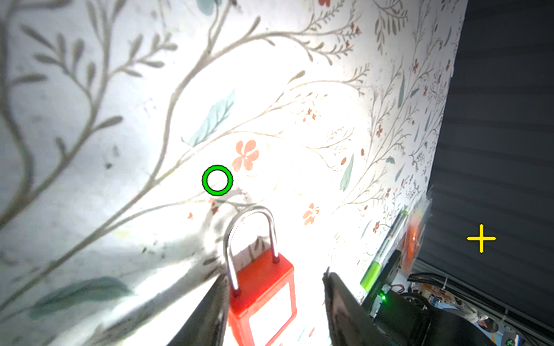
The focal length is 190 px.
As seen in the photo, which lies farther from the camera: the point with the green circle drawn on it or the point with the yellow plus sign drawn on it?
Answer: point with the yellow plus sign drawn on it
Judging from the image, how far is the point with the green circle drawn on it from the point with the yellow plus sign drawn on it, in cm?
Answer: 65
